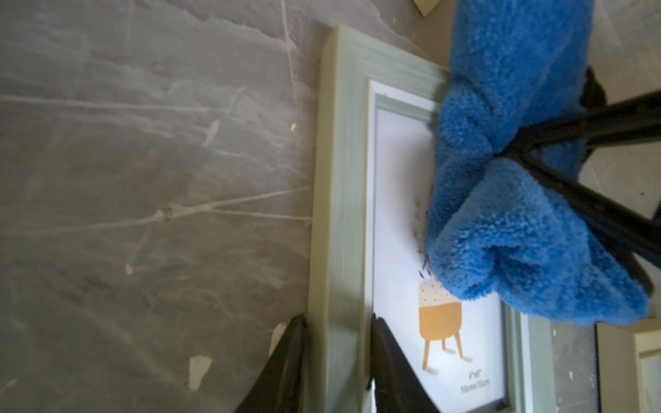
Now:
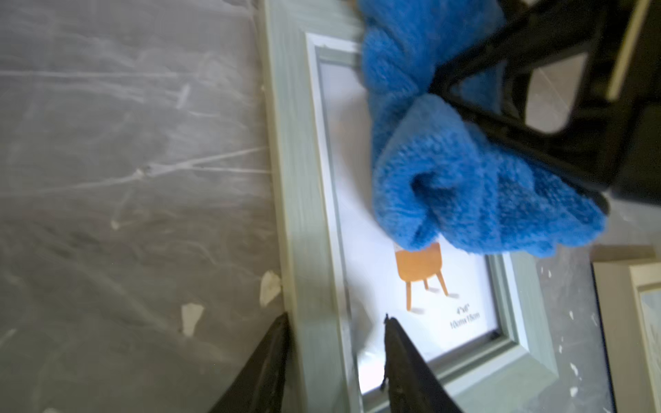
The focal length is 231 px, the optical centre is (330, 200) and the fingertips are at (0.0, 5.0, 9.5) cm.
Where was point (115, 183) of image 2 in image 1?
[133, 224]
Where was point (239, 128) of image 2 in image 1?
[265, 170]
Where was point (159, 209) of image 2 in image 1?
[176, 253]
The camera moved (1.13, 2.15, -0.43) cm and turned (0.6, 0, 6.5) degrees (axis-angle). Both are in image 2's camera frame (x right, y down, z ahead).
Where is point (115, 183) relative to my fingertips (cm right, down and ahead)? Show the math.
Match in image 1: (133, 224)
Lens distortion: small
Without the rotation = (133, 224) rotated by (-0.6, 0, -6.5) degrees = (137, 249)
Shift in y = 249 - 183 = 66 px
Pixels from centre = 249 - 200 = 49 px
Depth = (focal length * move down - pixels from centre * move ahead) / shift = (231 * 2.15 - 49 * (-0.43)) / 66 = (496.65 - (-21.07)) / 66 = 517.72 / 66 = 7.8 cm
Right of the camera = (x - centre x) * depth / focal length = (115 - 330) * 7.8 / 231 = -7.3 cm
Down from the camera = (y - centre y) * depth / focal length = (183 - 200) * 7.8 / 231 = -0.6 cm
Offset = (right, down, depth) - fingertips = (-7.3, -0.6, 7.8) - (0.0, 5.0, 9.5) = (-7.3, -5.6, -1.7) cm
Is that point where the fingertips would close? no
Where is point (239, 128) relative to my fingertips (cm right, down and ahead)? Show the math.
Match in image 1: (265, 170)
Lens distortion: small
Without the rotation = (265, 170) rotated by (-0.6, 0, -6.5) degrees = (262, 180)
Shift in y = 180 - 128 = 52 px
Pixels from centre = 180 - 200 = -20 px
Depth = (focal length * move down - pixels from centre * move ahead) / shift = (231 * 2.15 - (-20) * (-0.43)) / 52 = (496.65 - 8.6) / 52 = 488.05 / 52 = 9.4 cm
Right of the camera: about -3.7 cm
Down from the camera: about -2.7 cm
Offset = (right, down, depth) - fingertips = (-3.7, -2.7, 9.4) - (0.0, 5.0, 9.5) = (-3.7, -7.7, -0.1) cm
Is that point where the fingertips would close? no
